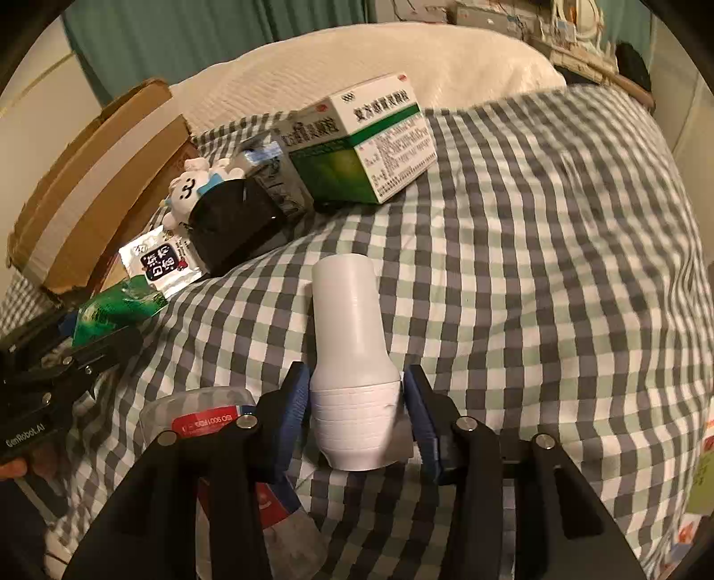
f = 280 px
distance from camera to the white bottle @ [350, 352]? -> 113 mm.
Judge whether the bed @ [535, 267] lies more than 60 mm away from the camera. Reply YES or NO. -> YES.
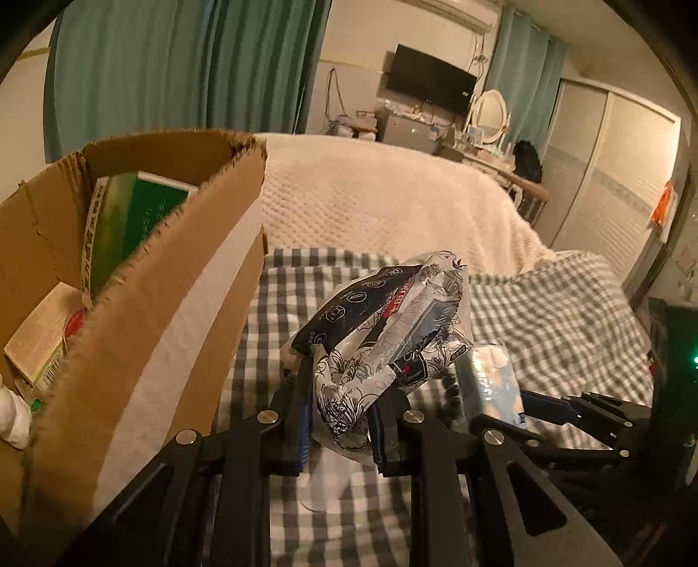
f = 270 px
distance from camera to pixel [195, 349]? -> 103 mm.
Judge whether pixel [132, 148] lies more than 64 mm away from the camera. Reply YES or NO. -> YES.
